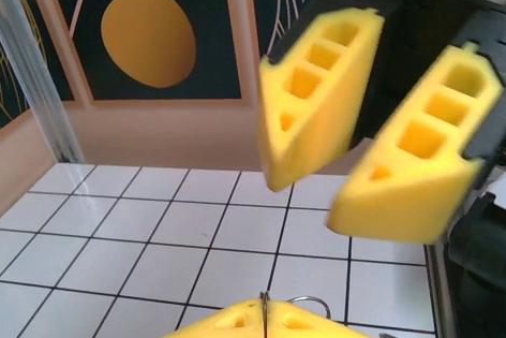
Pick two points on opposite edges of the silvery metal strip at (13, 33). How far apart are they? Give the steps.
Actual size: about 5.8 cm
Edge pixels: (0, 40), (30, 27)
Size in the image = sqrt((30 - 0)^2 + (40 - 27)^2) = 33 px
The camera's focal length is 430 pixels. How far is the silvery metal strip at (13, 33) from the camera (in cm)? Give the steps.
Depth = focal length * actual size / size in the image = 430 * 5.8 / 33 = 75.6 cm
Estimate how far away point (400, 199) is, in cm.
11.1
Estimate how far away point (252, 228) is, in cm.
64.8
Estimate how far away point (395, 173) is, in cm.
10.9
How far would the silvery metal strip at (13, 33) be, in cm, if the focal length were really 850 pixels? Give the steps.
Depth = focal length * actual size / size in the image = 850 * 5.8 / 33 = 149.4 cm
